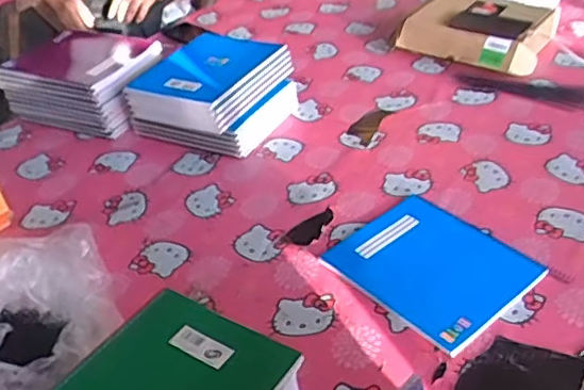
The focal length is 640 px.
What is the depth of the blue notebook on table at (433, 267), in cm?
91.2
